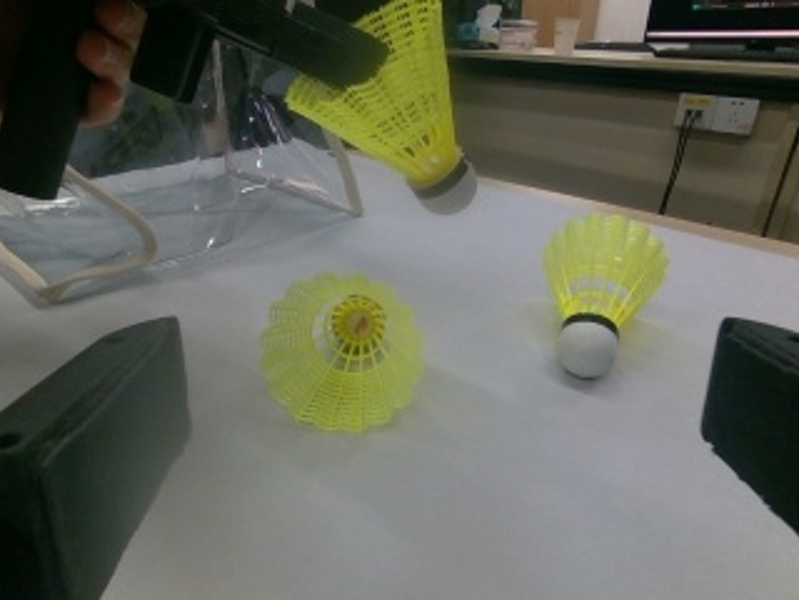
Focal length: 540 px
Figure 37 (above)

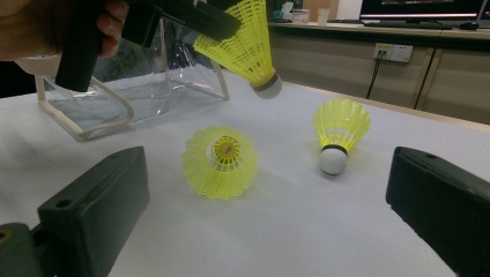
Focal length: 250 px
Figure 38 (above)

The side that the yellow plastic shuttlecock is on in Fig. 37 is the right.
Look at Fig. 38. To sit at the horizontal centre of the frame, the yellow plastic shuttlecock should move left.
